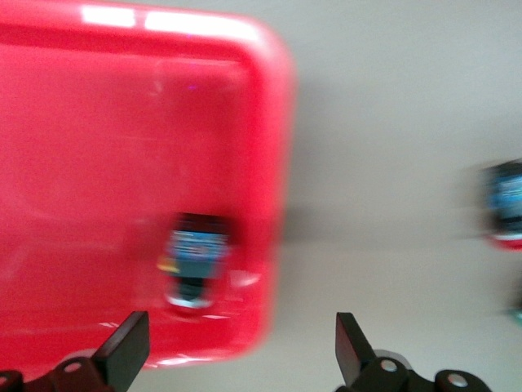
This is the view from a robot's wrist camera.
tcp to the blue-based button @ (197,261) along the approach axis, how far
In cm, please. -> 6.4cm
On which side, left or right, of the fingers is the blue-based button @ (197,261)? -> left
